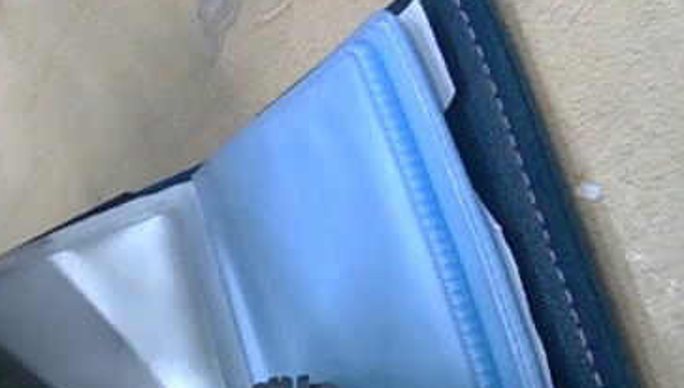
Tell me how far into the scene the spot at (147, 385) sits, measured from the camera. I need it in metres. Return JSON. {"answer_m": 0.184}
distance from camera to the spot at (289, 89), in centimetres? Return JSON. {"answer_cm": 15.9}
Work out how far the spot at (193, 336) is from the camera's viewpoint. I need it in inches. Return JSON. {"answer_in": 7.2}
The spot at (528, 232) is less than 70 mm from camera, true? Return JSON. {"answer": false}
